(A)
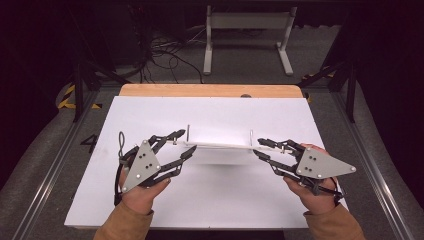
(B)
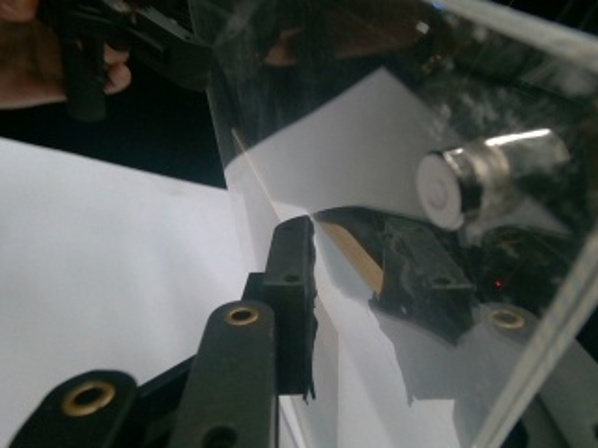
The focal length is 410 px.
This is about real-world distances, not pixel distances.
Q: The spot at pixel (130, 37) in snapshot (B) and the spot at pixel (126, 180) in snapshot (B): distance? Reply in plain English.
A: The 3D distance between the spot at pixel (130, 37) in snapshot (B) and the spot at pixel (126, 180) in snapshot (B) comes to 377 mm.
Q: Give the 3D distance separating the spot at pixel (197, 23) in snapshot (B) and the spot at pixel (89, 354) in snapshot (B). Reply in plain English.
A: The estimated distance from the spot at pixel (89, 354) in snapshot (B) to the spot at pixel (197, 23) in snapshot (B) is 250 mm.
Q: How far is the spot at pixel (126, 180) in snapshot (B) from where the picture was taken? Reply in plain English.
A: The image puts the spot at pixel (126, 180) in snapshot (B) at a depth of 551 mm.
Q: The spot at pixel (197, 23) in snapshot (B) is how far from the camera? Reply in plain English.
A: The spot at pixel (197, 23) in snapshot (B) lies at roughly 243 mm from the camera.
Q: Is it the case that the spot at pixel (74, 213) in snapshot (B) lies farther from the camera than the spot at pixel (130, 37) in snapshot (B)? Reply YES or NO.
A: YES.
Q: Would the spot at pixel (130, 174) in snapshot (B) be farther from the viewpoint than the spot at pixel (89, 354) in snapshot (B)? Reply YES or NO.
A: YES.
